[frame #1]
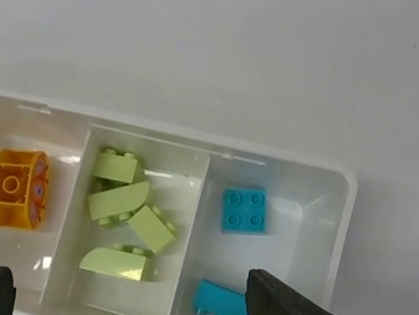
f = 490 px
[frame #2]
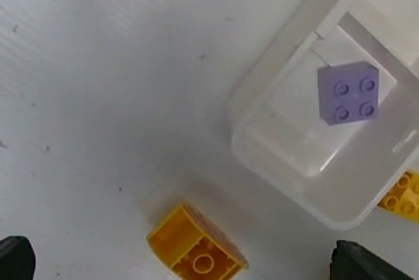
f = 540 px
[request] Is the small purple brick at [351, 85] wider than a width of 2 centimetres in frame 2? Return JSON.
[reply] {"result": true}
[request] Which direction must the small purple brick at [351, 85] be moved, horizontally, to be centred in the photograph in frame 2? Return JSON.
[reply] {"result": "left"}
